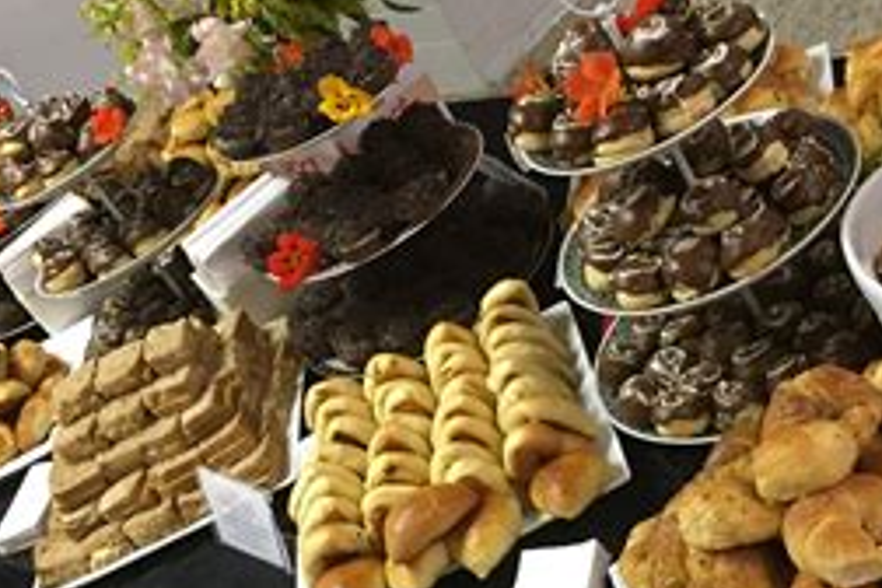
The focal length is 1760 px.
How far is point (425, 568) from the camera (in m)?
1.28
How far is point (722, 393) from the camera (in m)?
1.25
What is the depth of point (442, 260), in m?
1.60
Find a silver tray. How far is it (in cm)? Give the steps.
Location: (733, 285)
Opposite edges: (579, 306), (859, 169)
Apparent span = sqrt((859 - 579)**2 + (306 - 169)**2) = 312 px
Real span ~ 22.6 cm
Depth = focal length * real span / apparent span = 1760 * 22.6 / 312 = 127.5 cm
